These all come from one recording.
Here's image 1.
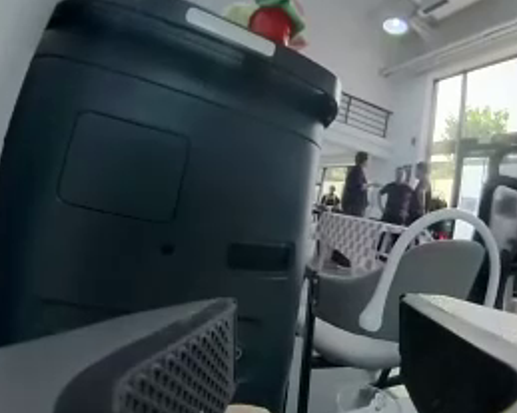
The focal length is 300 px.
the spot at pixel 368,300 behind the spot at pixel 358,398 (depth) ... 32.8 centimeters
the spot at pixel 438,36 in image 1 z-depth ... 469.8 centimeters
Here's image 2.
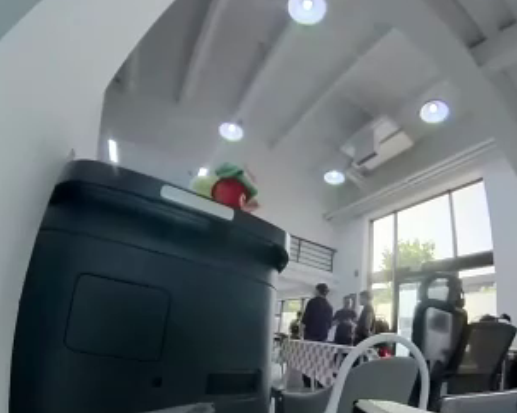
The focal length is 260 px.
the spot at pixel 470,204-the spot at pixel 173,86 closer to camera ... The spot at pixel 470,204
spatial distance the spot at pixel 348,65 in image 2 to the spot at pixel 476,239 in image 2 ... 416.8 centimeters
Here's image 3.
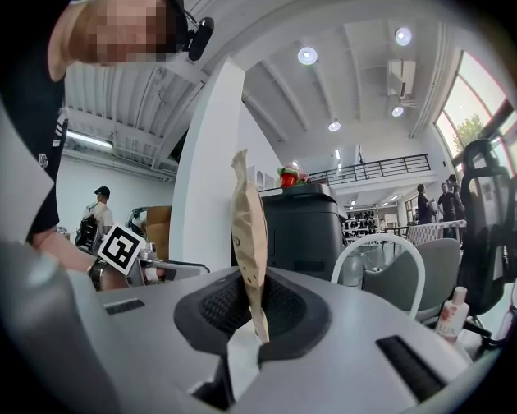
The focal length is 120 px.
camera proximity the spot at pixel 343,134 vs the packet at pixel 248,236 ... The packet at pixel 248,236
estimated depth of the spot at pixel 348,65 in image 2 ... 438.7 centimeters
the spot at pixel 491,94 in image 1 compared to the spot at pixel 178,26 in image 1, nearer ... The spot at pixel 178,26 in image 1
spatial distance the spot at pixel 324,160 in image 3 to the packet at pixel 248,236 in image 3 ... 669.6 centimeters
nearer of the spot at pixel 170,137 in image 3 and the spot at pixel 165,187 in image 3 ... The spot at pixel 170,137 in image 3
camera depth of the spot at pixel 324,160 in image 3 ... 547.6 centimeters
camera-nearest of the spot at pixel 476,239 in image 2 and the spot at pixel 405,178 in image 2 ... The spot at pixel 476,239 in image 2
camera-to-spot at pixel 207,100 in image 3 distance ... 55.9 centimeters
